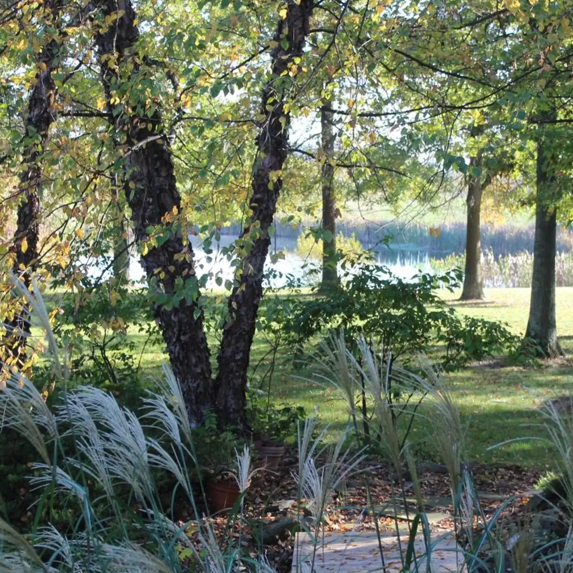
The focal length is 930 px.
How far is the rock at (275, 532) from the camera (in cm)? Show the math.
Endpoints: (253, 532), (298, 524)
Real size ~ 29.1 cm
Size in pixels = sqrt((298 - 253)**2 + (532 - 524)**2) = 46 px
Depth = focal length * real size / size in pixels = 930 * 29.1 / 46 = 588.3 cm
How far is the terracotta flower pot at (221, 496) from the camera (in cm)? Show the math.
Endpoints: (220, 476), (220, 511)
Real size ~ 24.1 cm
Size in pixels = 511 - 476 = 35 px
Depth = focal length * real size / size in pixels = 930 * 24.1 / 35 = 640.4 cm
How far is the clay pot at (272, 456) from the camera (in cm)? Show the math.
Endpoints: (256, 452), (285, 452)
Real size ~ 21.7 cm
Size in pixels = 285 - 256 = 29 px
Depth = focal length * real size / size in pixels = 930 * 21.7 / 29 = 695.9 cm
